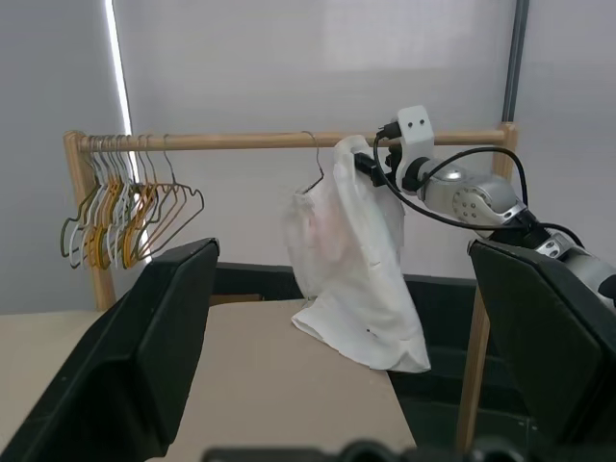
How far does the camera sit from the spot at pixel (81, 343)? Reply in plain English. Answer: 6.3 cm, roughly.
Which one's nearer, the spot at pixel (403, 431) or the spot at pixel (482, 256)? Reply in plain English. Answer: The spot at pixel (482, 256) sits closer.
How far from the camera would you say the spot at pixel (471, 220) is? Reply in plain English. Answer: About 41.7 cm from the camera.
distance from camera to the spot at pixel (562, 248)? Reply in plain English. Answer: 35.5 cm.
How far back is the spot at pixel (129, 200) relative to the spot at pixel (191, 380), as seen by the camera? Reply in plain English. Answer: 64.5 cm, approximately.
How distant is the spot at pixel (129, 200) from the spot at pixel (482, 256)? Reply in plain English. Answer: The distance is about 73.9 cm.
